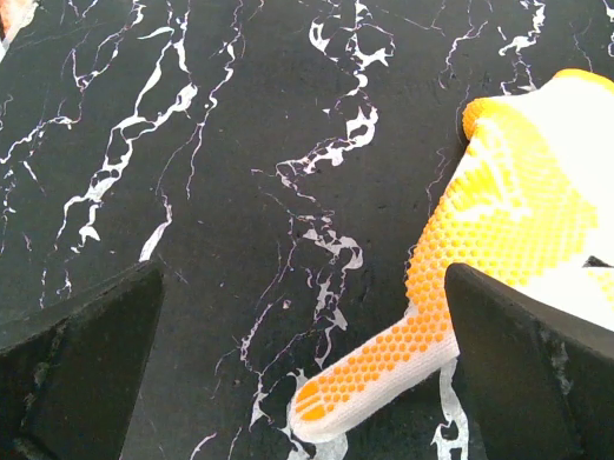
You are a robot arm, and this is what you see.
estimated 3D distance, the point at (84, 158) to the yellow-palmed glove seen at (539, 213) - 0.23 meters.
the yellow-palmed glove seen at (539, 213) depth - 0.18 meters.
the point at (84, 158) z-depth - 0.26 meters.
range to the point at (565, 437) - 0.08 meters.
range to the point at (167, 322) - 0.21 meters.
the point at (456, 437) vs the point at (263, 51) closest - The point at (456, 437).
